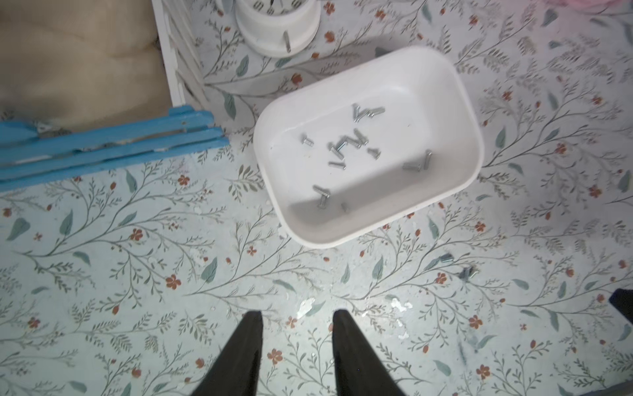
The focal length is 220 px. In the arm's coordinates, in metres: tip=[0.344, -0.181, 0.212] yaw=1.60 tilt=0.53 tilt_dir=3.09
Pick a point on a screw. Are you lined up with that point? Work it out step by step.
Screw: pixel (317, 188)
Spot straight below the gripper: (296, 246)
Offset right in the image ≈ 0.029 m
Offset up in the image ≈ 0.073 m
Image right, in the arm's axes = (cos(yaw), sin(yaw)) = (cos(1.60), sin(1.60)) = (-0.029, 1.000)
Image up, in the arm's axes = (-sin(yaw), cos(yaw)) = (-1.000, -0.029)
Move = offset right * image right + offset up * image up = 0.029 * (-0.029, 1.000) + 0.073 * (-1.000, -0.029) = (-0.074, 0.027) m
Goal = tip + move = (0.344, -0.181) + (-0.074, 0.027) = (0.270, -0.154) m
Distance to move = sqrt((-0.074)^2 + 0.027^2) = 0.079 m
Lined up (within 0.02 m)? 0.079 >= 0.02, so no
